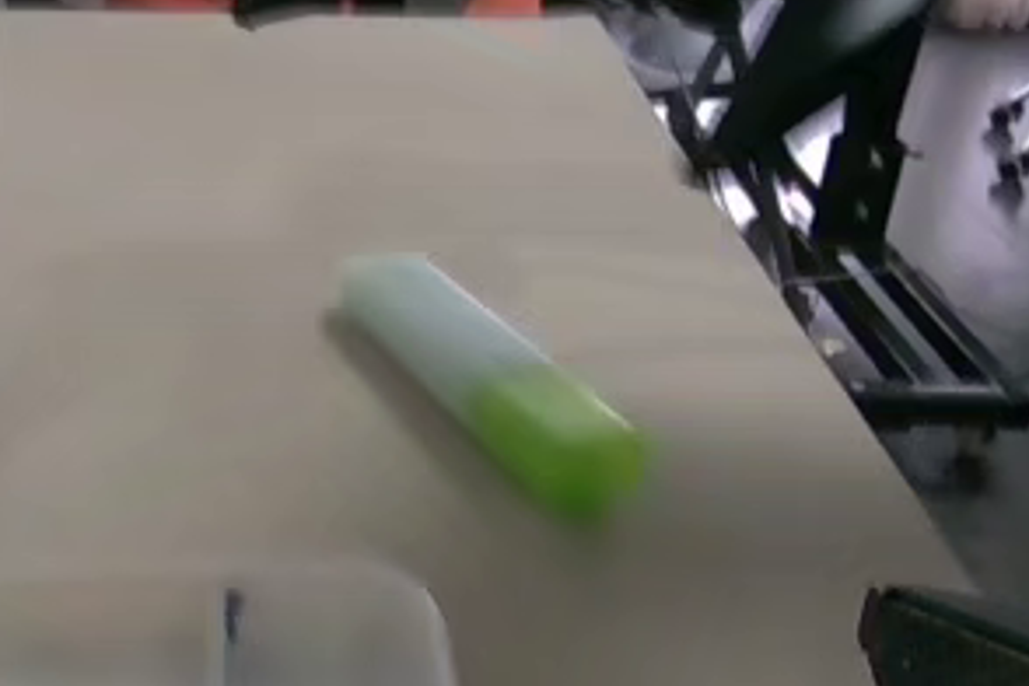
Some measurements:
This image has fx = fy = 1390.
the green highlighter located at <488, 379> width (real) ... 0.025 m.
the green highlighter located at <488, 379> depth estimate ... 0.297 m.
